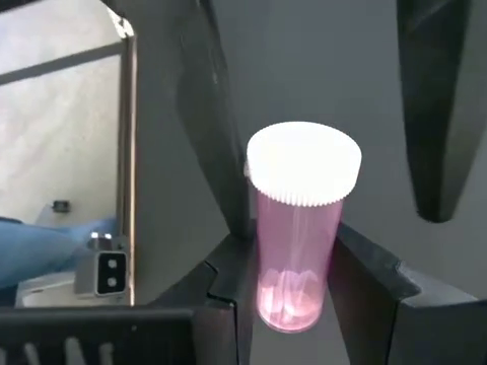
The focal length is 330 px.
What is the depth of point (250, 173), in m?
0.08
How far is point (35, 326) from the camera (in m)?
0.04
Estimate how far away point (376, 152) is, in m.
0.33
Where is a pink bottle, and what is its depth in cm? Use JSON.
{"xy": [303, 157], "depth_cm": 7.6}
